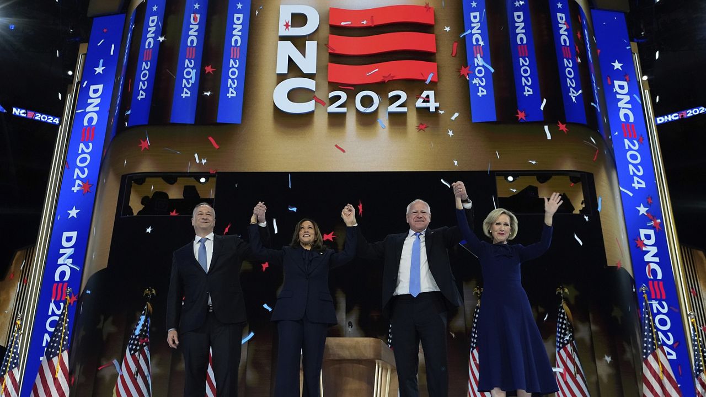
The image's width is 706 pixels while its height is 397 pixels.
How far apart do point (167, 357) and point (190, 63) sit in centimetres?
313

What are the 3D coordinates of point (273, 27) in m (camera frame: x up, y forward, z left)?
(1.97, 6.63, 0.92)

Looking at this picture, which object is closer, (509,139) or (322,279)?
(322,279)

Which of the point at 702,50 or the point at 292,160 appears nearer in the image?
the point at 292,160

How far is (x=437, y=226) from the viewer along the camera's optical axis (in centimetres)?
569

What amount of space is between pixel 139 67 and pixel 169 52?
0.36m

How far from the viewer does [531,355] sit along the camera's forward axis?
299cm

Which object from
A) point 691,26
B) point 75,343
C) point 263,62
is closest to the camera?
point 75,343

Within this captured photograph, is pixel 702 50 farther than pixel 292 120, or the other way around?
pixel 702 50

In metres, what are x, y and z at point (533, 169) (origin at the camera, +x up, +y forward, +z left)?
(0.30, 5.93, -1.87)

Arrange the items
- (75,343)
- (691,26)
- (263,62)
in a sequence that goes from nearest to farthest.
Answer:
(75,343), (263,62), (691,26)

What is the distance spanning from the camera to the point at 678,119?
8.88 meters

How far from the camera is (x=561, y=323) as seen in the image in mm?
5430

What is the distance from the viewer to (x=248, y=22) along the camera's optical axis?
21.6ft

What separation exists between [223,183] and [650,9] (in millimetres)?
5908

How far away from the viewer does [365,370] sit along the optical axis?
3.52 m

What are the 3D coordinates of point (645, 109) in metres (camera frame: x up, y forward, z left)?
(1.01, 6.48, -3.30)

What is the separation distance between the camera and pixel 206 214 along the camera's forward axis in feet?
11.9

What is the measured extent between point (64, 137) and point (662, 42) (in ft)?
25.5

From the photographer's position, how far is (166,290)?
5.56 m

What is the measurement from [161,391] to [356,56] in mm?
4029

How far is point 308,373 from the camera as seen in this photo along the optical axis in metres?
3.31

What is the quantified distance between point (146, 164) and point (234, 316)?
3.22 metres
